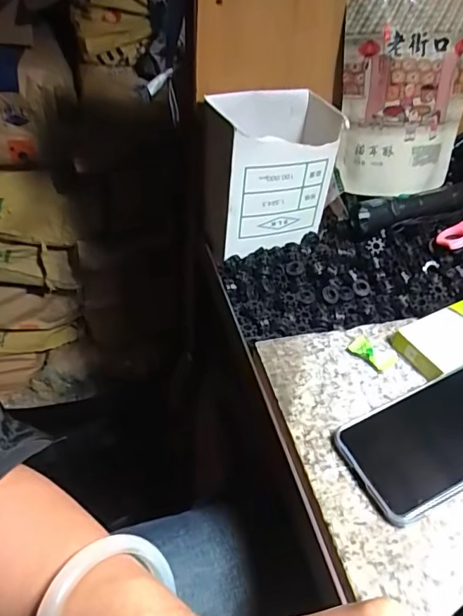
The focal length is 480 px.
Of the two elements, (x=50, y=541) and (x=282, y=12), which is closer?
(x=50, y=541)

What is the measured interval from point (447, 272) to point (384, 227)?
0.08 meters

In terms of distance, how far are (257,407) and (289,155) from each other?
2.065ft

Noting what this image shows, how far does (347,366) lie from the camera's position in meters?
0.41

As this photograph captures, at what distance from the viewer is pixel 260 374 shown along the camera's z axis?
415 mm

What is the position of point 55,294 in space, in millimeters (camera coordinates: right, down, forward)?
(-437, -32, 1186)

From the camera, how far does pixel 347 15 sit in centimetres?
47.1

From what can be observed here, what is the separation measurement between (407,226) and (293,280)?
14.8 centimetres

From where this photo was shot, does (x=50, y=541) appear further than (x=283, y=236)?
No

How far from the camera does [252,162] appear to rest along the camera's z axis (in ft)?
1.49

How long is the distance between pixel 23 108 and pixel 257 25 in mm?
543

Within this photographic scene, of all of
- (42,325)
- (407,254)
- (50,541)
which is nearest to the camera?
(50,541)

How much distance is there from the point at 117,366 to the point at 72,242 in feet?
1.33

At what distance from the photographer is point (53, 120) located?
2.836 ft

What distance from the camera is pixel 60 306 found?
3.958 ft

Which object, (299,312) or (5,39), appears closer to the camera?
(299,312)

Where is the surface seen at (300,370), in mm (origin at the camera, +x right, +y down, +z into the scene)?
(58, 52, 403)

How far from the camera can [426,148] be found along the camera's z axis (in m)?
0.52

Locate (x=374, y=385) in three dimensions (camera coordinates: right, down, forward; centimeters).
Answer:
(11.8, 6.4, 39.6)

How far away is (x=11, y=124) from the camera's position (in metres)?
0.85

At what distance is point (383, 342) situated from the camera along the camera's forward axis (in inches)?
17.15

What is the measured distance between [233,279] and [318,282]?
3.42 inches

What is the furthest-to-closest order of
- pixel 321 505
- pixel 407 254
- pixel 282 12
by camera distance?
pixel 407 254, pixel 282 12, pixel 321 505
